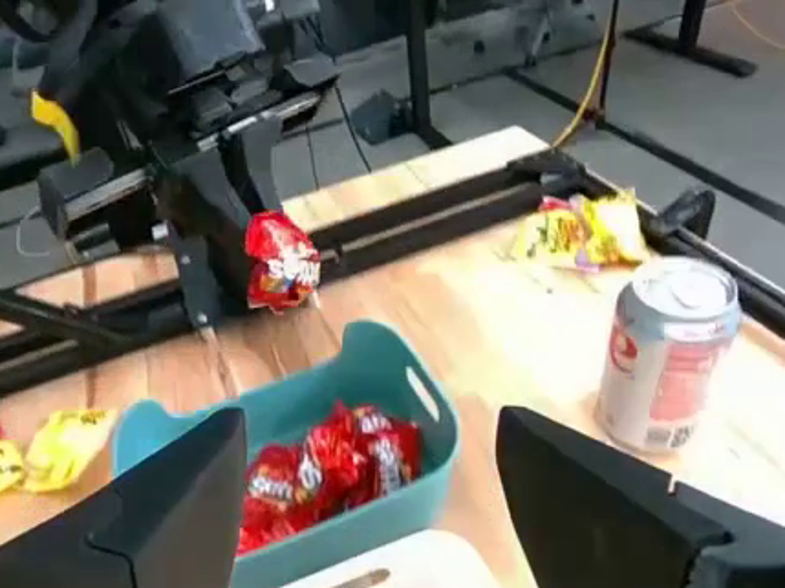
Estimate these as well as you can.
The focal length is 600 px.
For someone facing the camera, would it be right to tell them the yellow candy packet @ (70, 438) is on their left compared to the red crinkly candy packet @ (279, 246)?
No.
Which direction, left or right in the image, do you nudge the yellow candy packet @ (70, 438) to move it nearer the red crinkly candy packet @ (279, 246)?
Right.
A shout from the camera bounces off each object. Which of the red crinkly candy packet @ (279, 246) or the yellow candy packet @ (70, 438) sends its echo back slower?
The yellow candy packet.
